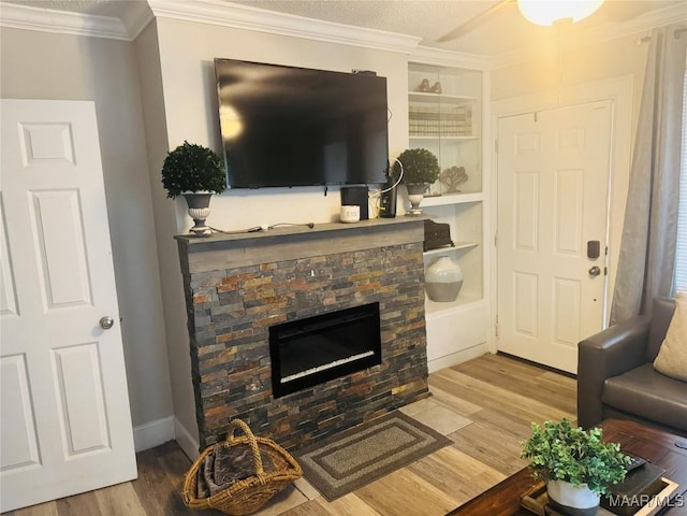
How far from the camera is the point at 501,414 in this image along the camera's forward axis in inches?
124

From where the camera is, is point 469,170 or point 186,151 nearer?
point 186,151

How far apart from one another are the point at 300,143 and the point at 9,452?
2201mm

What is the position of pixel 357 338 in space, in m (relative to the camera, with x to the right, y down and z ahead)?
(0.10, 0.52, 3.12)

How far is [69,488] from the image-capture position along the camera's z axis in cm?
252

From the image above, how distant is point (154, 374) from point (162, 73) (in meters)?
1.78

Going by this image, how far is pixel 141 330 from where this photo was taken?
293 centimetres

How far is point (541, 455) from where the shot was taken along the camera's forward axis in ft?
4.74

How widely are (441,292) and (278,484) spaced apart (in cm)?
218

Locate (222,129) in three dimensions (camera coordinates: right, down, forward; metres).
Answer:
(-0.64, -0.68, 2.51)

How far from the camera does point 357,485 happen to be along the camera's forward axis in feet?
8.12

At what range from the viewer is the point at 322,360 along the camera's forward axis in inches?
117

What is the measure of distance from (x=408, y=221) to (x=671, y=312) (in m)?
1.63

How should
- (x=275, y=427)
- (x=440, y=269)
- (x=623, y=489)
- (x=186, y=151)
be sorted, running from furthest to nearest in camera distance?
(x=440, y=269)
(x=275, y=427)
(x=186, y=151)
(x=623, y=489)

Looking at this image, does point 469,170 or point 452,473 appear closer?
point 452,473

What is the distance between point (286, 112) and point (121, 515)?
226 centimetres

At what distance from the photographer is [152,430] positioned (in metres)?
2.99

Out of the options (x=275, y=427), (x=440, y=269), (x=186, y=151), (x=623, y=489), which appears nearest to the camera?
(x=623, y=489)

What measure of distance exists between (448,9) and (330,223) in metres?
1.40

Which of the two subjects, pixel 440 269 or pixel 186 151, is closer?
pixel 186 151

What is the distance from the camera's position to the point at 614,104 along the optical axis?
322cm

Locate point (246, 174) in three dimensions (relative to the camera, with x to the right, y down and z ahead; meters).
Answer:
(-0.53, -0.45, 2.60)

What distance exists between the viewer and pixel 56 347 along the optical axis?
2436 millimetres
